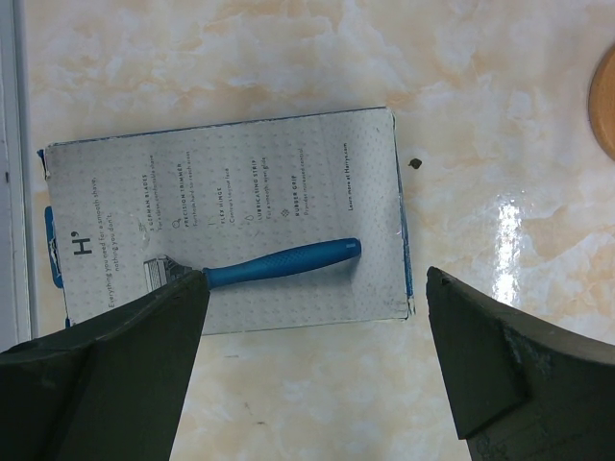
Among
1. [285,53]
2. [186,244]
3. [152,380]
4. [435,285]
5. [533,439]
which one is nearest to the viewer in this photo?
[533,439]

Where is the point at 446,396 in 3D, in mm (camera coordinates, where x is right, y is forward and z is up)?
(85, 237, -105)

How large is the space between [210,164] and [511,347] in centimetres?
16.3

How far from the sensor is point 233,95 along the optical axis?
226 mm

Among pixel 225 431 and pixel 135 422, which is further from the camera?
pixel 225 431

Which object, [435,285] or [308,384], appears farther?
[308,384]

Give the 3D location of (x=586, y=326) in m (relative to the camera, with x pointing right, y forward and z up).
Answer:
(0.170, 0.230, -0.059)

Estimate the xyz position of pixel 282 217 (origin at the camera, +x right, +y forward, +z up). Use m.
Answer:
(-0.016, 0.198, 0.007)

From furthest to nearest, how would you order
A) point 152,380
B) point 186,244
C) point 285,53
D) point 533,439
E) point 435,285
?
point 285,53 → point 186,244 → point 435,285 → point 152,380 → point 533,439

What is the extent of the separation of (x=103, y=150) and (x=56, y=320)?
0.422 feet

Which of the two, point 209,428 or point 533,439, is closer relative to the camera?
point 533,439

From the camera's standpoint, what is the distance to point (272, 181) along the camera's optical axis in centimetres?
19.6

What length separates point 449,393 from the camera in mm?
122

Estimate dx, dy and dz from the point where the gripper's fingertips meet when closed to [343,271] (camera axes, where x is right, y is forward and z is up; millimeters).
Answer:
(16, 50, -2)

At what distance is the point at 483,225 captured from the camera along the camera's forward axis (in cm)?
22.7

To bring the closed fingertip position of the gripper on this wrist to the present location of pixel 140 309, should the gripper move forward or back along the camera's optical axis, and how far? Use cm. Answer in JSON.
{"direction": "back", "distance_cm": 4.8}

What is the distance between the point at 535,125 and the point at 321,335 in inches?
7.16

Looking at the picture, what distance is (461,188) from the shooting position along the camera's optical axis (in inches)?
8.89

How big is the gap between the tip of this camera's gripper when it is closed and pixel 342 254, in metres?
0.050

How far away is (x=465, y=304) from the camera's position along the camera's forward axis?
0.351 ft

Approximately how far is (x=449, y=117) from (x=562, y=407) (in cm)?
19.0

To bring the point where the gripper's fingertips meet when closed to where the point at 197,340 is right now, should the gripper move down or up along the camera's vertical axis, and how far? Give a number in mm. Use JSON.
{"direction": "down", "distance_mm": 21}

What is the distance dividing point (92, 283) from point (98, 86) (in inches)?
4.76

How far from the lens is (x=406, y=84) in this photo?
0.222 meters

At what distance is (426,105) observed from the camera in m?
0.223

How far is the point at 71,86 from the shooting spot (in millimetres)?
230

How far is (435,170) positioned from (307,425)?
0.181 metres
